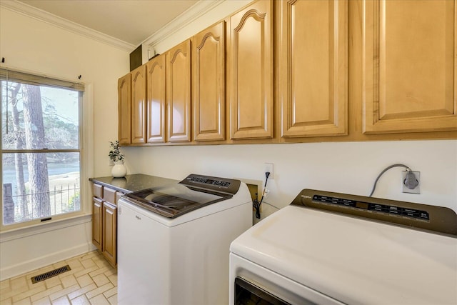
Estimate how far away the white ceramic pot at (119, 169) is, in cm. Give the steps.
Endpoints: (118, 160), (118, 177)
Real size ≈ 22.2 cm
Apparent size = 177 − 160 = 17 px
Focal length ≈ 200 px
Distance = focal length × real size / apparent size = 200 × 22.2 / 17 = 261.2 cm
